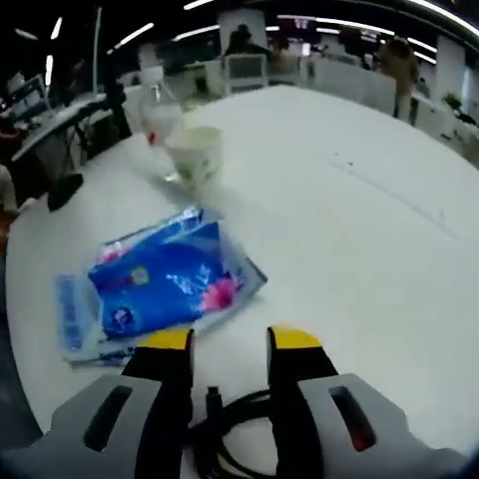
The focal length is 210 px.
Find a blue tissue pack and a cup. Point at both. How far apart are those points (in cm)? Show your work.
Blue tissue pack: pixel (177, 271), depth ≈ 17.9 cm
Cup: pixel (195, 149), depth ≈ 21.7 cm
Difference across the image ≈ 12.6 cm
Depth difference = 21.7 − 17.9 = 3.8 cm
Distance = √(difference across the image² + depth difference²) = √(12.6² + 3.8²) = 13.2 cm
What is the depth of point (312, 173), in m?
0.29
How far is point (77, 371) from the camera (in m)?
0.14
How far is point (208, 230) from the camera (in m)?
0.17
